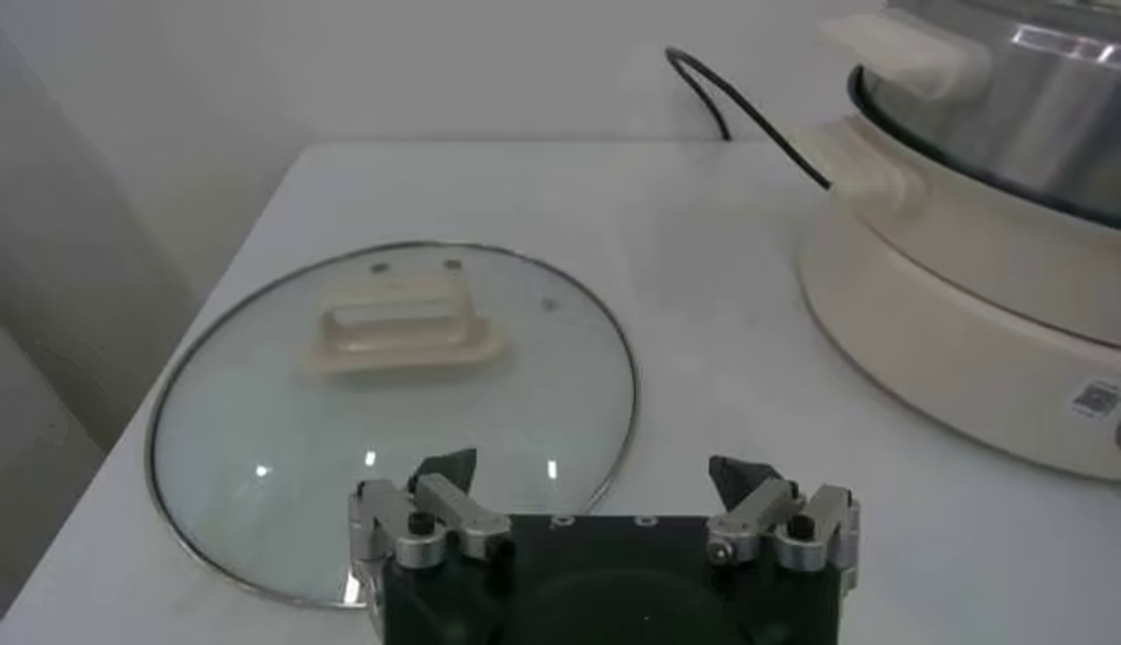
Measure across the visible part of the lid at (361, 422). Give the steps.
Actual span: about 28.0 cm
Edges: (159, 506), (614, 319)
Span in pixels = sqrt((614 - 159)^2 + (506 - 319)^2) = 492 px
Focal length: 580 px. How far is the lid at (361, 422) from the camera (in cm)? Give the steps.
Depth = focal length * actual span / span in pixels = 580 * 28.0 / 492 = 33.0 cm
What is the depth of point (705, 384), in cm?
36.8
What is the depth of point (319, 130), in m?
0.594
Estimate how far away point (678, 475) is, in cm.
31.8
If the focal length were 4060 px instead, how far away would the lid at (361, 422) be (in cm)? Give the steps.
Depth = focal length * actual span / span in pixels = 4060 * 28.0 / 492 = 231.1 cm
